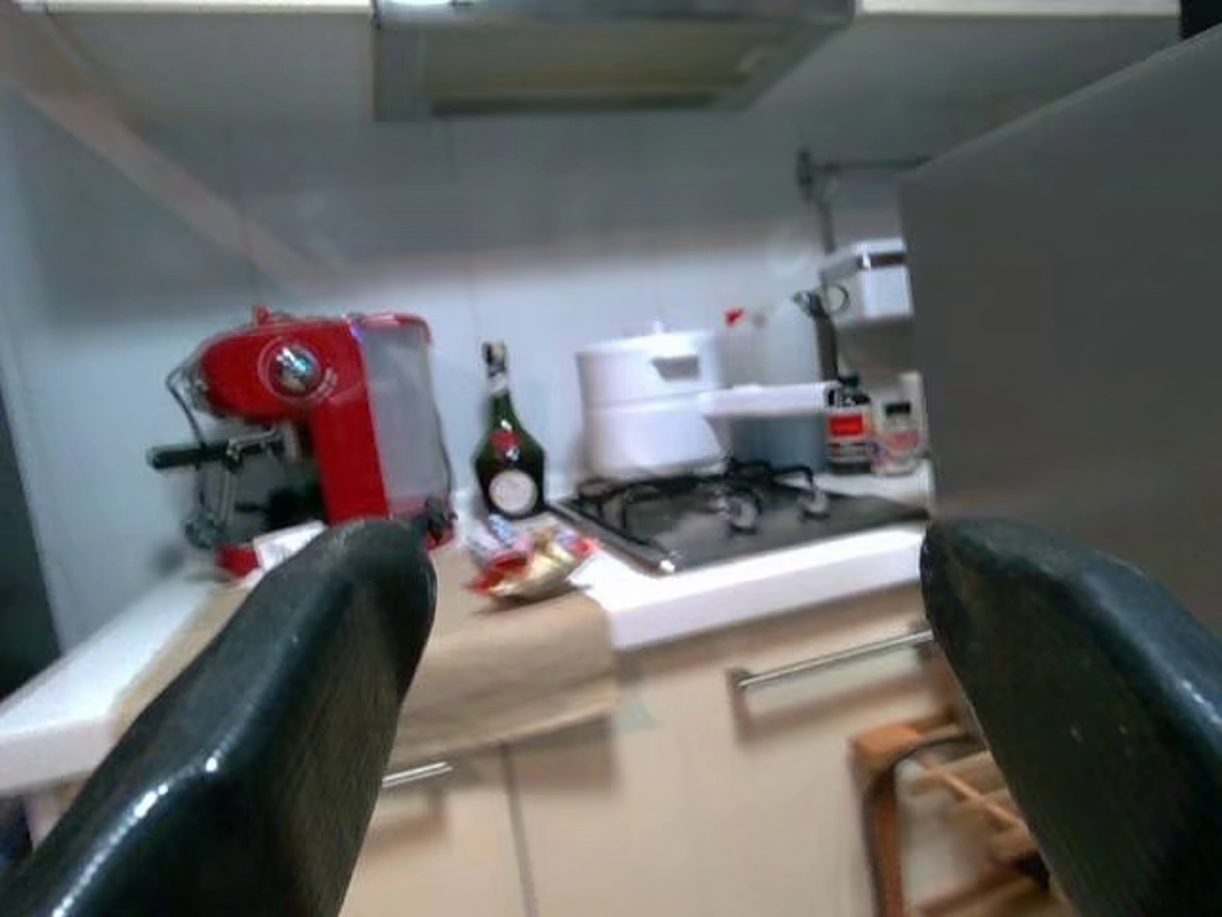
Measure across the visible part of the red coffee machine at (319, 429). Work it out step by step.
True size: about 32.5 cm
Edge pixels: (150, 456), (435, 412)
Size in the image = sqrt((435 - 150)^2 + (456 - 412)^2) = 288 px
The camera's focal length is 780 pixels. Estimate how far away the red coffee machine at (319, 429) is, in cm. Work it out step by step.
Distance = focal length * true size / size in the image = 780 * 32.5 / 288 = 88.0 cm
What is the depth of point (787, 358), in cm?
105.9
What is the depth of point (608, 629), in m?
0.59
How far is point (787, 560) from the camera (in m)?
0.67
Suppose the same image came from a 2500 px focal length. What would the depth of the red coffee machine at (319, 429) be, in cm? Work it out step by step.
Distance = focal length * true size / size in the image = 2500 * 32.5 / 288 = 282.1 cm
